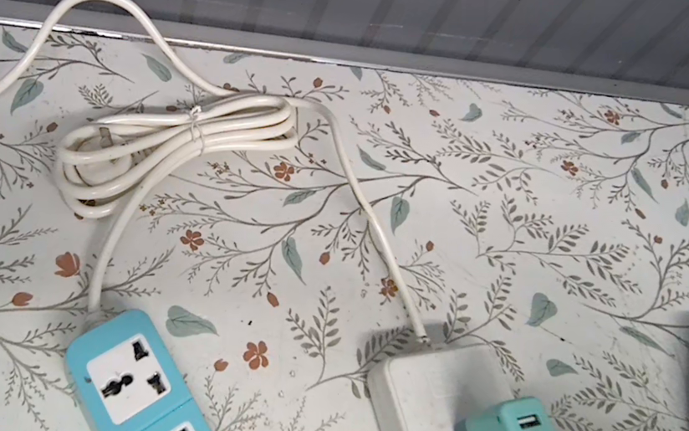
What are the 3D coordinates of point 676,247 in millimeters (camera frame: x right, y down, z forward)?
(263, 24, 537)

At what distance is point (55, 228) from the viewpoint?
326 millimetres

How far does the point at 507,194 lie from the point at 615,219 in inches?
3.83

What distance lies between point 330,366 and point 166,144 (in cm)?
16.9

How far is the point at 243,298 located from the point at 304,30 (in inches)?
10.42

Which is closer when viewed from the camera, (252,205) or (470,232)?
(252,205)

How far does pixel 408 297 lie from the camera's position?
40.2cm

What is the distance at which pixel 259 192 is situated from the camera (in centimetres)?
40.0

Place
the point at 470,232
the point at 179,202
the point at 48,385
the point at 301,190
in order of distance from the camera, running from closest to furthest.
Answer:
1. the point at 48,385
2. the point at 179,202
3. the point at 301,190
4. the point at 470,232

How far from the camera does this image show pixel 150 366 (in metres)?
0.284

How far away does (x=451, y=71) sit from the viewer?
558 mm

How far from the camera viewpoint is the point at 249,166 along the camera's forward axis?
1.337 feet

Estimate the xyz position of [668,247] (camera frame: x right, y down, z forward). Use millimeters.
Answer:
(255, 24, 533)

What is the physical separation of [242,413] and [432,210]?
21.0 cm

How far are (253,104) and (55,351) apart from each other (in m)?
0.211

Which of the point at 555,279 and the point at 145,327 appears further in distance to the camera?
the point at 555,279

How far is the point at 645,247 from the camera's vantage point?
1.715ft

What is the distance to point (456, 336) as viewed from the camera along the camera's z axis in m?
0.408

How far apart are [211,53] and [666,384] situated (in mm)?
404

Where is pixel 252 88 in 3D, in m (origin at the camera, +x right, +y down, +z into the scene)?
(-0.076, -0.095, 0.444)

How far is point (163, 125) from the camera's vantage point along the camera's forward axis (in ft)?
1.191

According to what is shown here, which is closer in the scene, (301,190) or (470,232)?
(301,190)

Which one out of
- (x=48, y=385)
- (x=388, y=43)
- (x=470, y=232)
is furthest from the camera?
(x=388, y=43)
